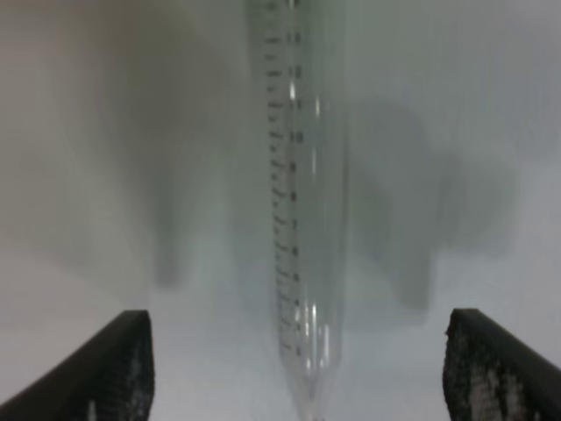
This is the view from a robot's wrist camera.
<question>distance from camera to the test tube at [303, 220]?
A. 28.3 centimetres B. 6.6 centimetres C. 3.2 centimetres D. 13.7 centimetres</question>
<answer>D</answer>
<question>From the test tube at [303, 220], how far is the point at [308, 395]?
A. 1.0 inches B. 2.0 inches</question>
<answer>B</answer>
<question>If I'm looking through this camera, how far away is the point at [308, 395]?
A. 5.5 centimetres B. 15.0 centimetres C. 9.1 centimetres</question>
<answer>B</answer>
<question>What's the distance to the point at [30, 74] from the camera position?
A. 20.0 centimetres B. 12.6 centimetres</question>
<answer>B</answer>
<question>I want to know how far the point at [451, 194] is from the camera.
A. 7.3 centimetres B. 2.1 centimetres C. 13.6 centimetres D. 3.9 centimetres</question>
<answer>C</answer>
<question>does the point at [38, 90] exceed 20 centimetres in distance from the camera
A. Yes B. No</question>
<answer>B</answer>
